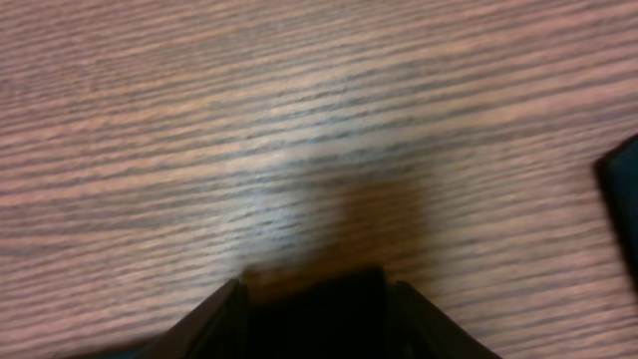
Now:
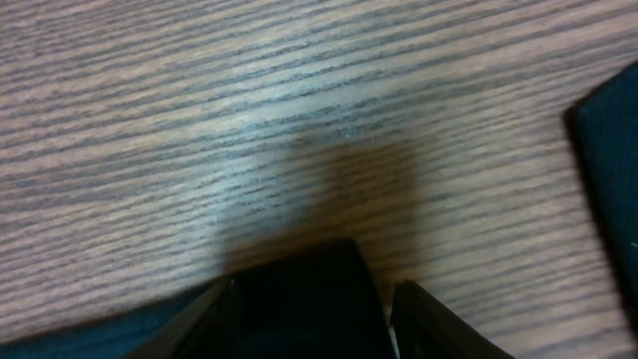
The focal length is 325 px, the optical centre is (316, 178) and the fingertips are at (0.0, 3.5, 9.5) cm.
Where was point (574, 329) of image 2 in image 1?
out of view
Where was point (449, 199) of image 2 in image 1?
[478, 245]
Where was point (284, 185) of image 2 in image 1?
[315, 223]
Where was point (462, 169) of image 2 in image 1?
[491, 215]
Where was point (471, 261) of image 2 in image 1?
[501, 309]
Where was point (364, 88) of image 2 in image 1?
[396, 132]
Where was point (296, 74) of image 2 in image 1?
[332, 117]
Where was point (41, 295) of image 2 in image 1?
[70, 319]
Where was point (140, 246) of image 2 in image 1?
[170, 276]
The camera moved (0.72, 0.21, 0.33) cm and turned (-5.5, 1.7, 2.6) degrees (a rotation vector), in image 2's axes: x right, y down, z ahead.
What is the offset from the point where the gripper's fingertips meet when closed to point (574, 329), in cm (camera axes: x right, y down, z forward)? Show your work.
In image 1: out of view, so can't triangulate
Estimated depth: about 10.1 cm
Right of the camera: about 8.2 cm
Down from the camera: about 4.8 cm
From the fingertips = (right, down, depth) - fingertips = (8.2, 4.8, 10.1) - (0.0, 3.5, 9.5) = (8.2, 1.3, 0.6) cm
Is that point where the fingertips would close? no
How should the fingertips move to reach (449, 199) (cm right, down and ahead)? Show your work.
In image 1: (478, 245)
Lens distortion: small
Without the rotation = (478, 245) rotated by (5.5, -1.7, -2.6) degrees = (466, 205)
Disparity in x = 466 - 449 = 17 px
Pixels from centre = 466 - 316 = 150 px
Depth = (focal length * move right - pixels from centre * move ahead) / disparity = (325 * 0.72 - 150 * 0.33) / 17 = (234 - 49.5) / 17 = 184.5 / 17 = 10.9 cm
Right of the camera = (x - centre x) * depth / focal length = (449 - 316) * 10.9 / 325 = 4.5 cm
Down from the camera = (y - centre y) * depth / focal length = (199 - 178) * 10.9 / 325 = 0.7 cm
From the fingertips = (right, down, depth) - fingertips = (4.5, 0.7, 10.9) - (0.0, 3.5, 9.5) = (4.5, -2.8, 1.4) cm
Is that point where the fingertips would close? no
